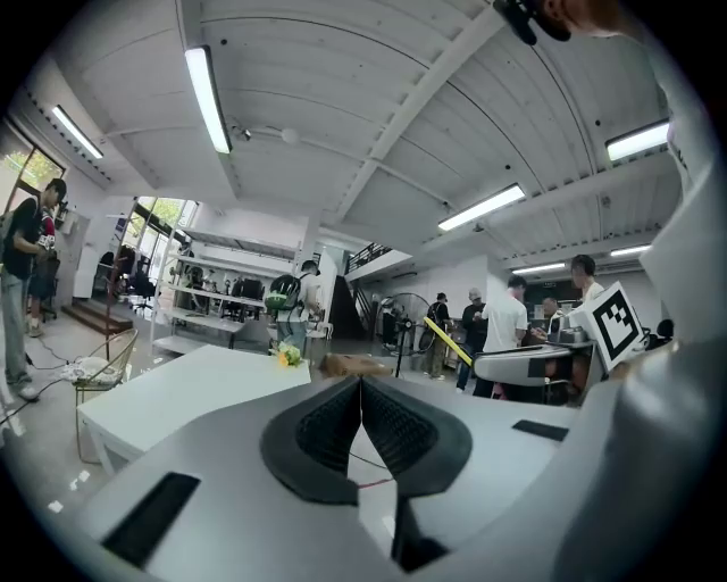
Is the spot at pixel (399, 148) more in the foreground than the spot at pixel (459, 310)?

yes

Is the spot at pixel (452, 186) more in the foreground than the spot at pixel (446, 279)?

yes

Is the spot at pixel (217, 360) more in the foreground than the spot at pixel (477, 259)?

yes

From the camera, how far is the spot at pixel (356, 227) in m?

In this image, the depth of the spot at pixel (356, 227) is roughly 3.24 metres.

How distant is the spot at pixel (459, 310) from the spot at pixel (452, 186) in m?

The vector from the spot at pixel (452, 186) to the spot at pixel (459, 310) has a length of 3.03 metres.

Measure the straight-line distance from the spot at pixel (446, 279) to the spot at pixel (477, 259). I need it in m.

The actual distance between the spot at pixel (446, 279) and the spot at pixel (477, 259) is close to 0.98 metres.

